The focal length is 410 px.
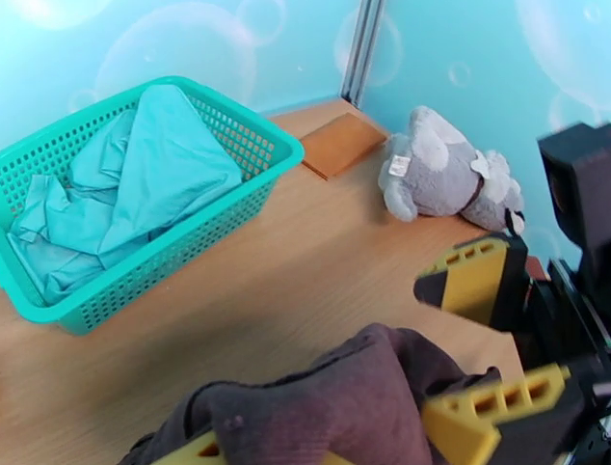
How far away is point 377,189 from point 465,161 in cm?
14.3

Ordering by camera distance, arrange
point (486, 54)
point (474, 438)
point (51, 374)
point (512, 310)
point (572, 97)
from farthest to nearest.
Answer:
point (486, 54), point (572, 97), point (51, 374), point (512, 310), point (474, 438)

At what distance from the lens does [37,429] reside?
11.08 inches

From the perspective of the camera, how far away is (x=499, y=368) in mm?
424

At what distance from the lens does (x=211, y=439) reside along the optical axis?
0.247 feet

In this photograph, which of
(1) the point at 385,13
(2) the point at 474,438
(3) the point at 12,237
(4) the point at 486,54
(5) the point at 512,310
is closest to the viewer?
(2) the point at 474,438

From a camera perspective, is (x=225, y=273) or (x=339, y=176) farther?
(x=339, y=176)

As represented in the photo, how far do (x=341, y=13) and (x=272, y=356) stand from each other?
620mm

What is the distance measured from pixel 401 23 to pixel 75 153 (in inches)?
24.20

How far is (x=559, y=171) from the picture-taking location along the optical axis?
143 millimetres

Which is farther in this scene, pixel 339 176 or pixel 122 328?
pixel 339 176

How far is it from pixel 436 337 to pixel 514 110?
0.414 m

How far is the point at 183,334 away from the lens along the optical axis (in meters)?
0.389

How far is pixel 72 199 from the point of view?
43.2cm

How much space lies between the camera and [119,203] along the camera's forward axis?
0.406 metres

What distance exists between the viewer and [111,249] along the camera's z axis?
1.280 ft

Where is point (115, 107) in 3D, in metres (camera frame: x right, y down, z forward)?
(-0.254, -0.173, 0.488)

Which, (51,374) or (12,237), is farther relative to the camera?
(12,237)

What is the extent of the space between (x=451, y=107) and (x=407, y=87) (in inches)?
4.10

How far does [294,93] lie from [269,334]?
509 mm

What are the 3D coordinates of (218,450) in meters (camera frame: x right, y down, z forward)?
(-0.017, 0.045, 0.074)

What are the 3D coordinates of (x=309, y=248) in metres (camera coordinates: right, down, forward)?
(0.005, 0.019, 0.498)

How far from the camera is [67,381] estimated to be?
0.324 m
